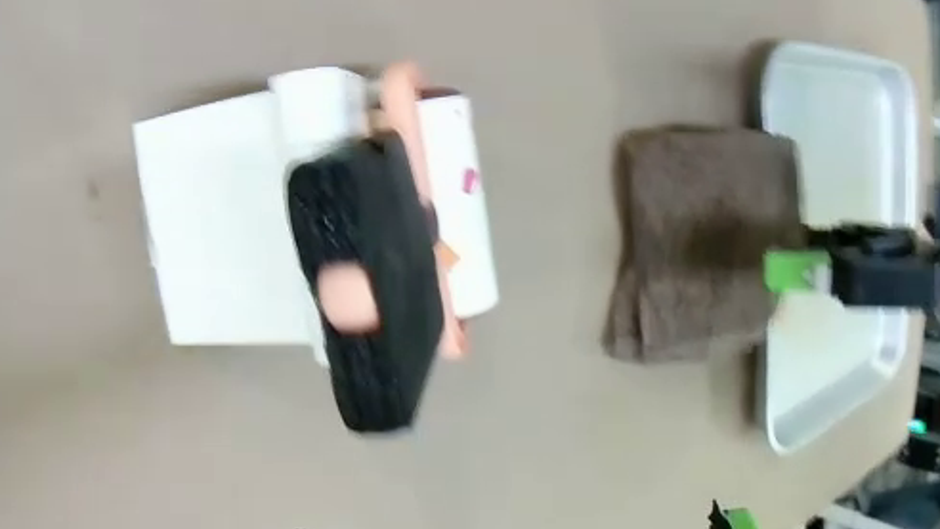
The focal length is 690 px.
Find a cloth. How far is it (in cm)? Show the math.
Pixel: (707, 197)
Opposite edges: (698, 358), (714, 131)
Span in pixels = sqrt((714 - 698)**2 + (358 - 131)**2) = 228 px
True span ~ 14.7 cm
Depth = focal length * true span / span in pixels = 690 * 14.7 / 228 = 44.5 cm
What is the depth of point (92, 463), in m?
0.280
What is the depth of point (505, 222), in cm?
39.3
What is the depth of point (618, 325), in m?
0.456
